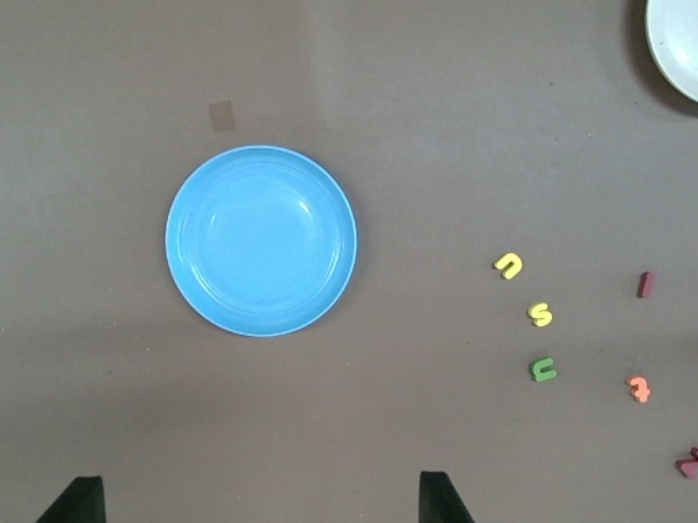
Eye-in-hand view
Q: At which pixel can you see a blue plate, and how far away, in millimeters?
A: 263,241, 570 millimeters
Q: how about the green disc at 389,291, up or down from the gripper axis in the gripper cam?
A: No green disc visible.
